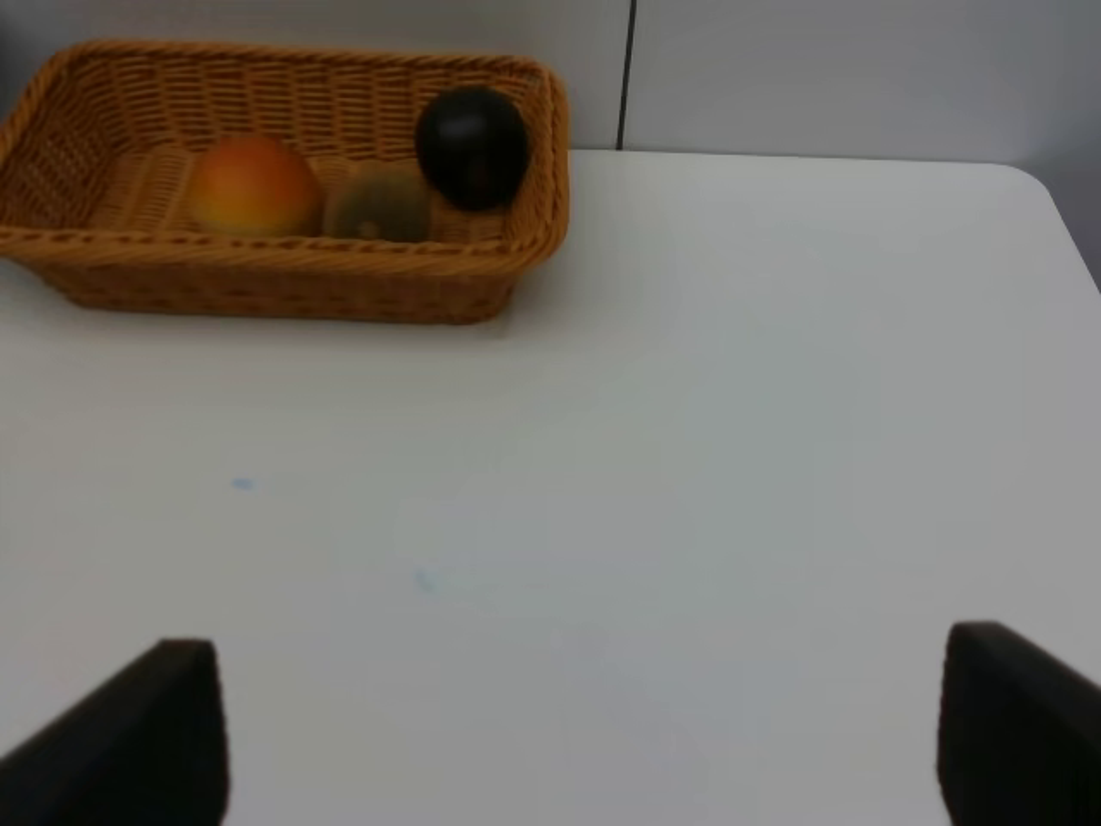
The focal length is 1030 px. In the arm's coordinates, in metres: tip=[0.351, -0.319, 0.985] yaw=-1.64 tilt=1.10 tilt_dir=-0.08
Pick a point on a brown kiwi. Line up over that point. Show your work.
Brown kiwi: at (384, 205)
Where the gripper would land: below the image
Offset right in the image ≈ -0.074 m
Offset up in the image ≈ 0.335 m
Image right, in the arm's axes = (cos(yaw), sin(yaw)) = (cos(-1.64), sin(-1.64)) = (-0.069, -0.998)
Image up, in the arm's axes = (-sin(yaw), cos(yaw)) = (0.998, -0.069)
Move = offset right × image right + offset up × image up = -0.074 × (-0.069, -0.998) + 0.335 × (0.998, -0.069) = (0.339, 0.051) m
New position = tip + move = (0.351, -0.319) + (0.339, 0.051) = (0.690, -0.268) m
Length of the move = √(0.339² + 0.051²) = 0.343 m
Lined up before moving (within 0.02 m)? 0.343 ≥ 0.02, so no
